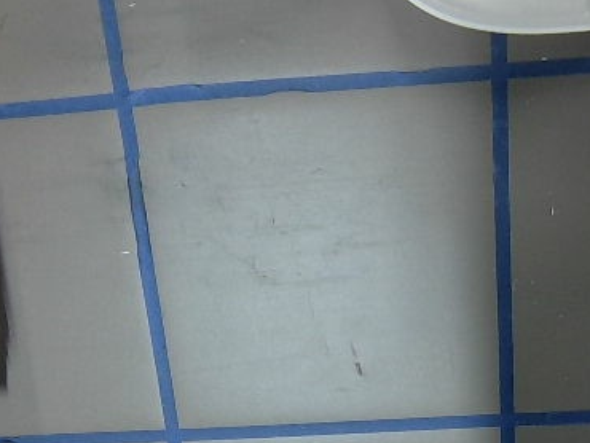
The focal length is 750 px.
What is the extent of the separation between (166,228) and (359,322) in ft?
0.469

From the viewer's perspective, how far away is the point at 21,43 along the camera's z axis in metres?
0.502

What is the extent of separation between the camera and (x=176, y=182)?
50.4 centimetres

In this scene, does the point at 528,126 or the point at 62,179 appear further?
the point at 62,179

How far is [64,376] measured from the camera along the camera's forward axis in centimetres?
54.4

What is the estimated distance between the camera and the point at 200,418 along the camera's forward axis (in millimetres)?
535

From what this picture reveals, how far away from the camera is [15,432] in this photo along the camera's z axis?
1.836 feet

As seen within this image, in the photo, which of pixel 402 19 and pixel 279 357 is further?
pixel 279 357

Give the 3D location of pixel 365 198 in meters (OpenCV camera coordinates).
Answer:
(0.046, -0.015, 0.486)

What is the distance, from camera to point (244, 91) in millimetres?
485

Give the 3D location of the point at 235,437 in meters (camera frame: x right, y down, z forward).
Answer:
(-0.043, 0.155, 0.534)

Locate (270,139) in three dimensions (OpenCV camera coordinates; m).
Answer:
(-0.015, -0.052, 0.489)

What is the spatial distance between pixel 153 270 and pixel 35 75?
0.468ft

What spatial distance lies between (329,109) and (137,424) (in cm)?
26.3

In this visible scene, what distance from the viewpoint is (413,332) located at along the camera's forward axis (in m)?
0.498

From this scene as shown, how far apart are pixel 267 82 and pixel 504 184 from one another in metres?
0.164

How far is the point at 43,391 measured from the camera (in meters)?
0.549

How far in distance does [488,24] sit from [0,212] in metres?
0.339

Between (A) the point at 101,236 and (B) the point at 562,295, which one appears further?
(A) the point at 101,236

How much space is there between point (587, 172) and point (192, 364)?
0.297 m

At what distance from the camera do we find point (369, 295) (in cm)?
49.8
